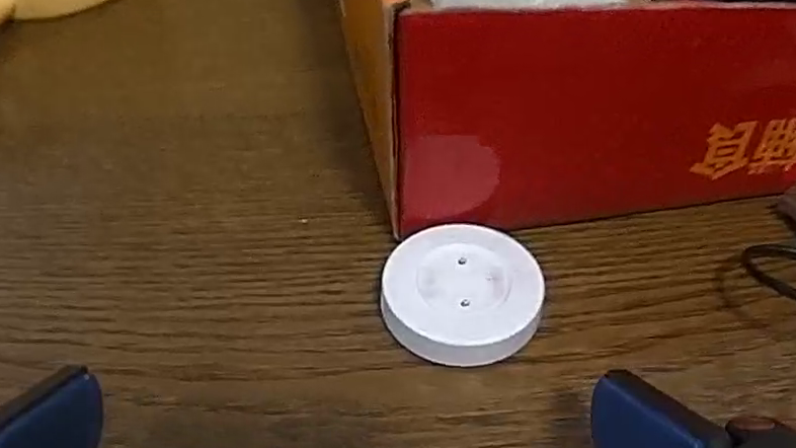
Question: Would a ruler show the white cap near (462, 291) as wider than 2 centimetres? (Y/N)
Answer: Y

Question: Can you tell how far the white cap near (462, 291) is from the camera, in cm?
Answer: 18.0

